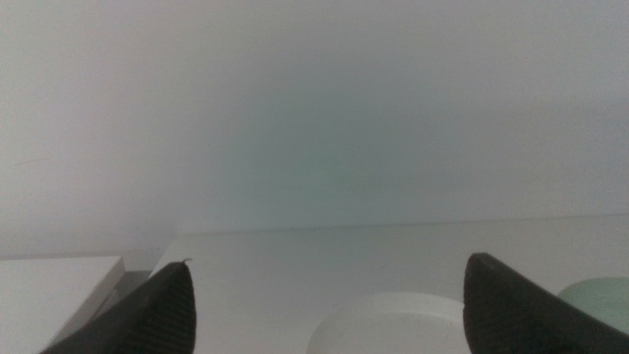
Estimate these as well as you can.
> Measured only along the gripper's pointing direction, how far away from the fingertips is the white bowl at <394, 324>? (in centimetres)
Around 26.5 cm forward.
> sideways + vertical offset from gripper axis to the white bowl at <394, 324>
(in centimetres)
7.7 cm right and 22.6 cm down, then it's aligned.
